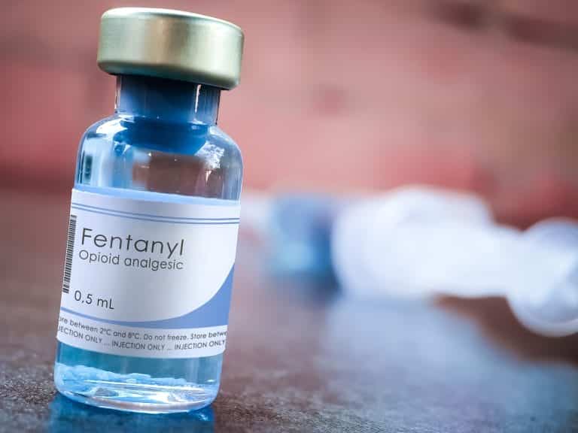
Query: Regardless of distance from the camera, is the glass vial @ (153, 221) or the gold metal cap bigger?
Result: That's the glass vial.
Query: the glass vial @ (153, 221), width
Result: Probably around 15 millimeters.
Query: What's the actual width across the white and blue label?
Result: I'd estimate 15 millimeters.
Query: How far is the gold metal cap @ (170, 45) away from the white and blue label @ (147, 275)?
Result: Around 21 millimeters.
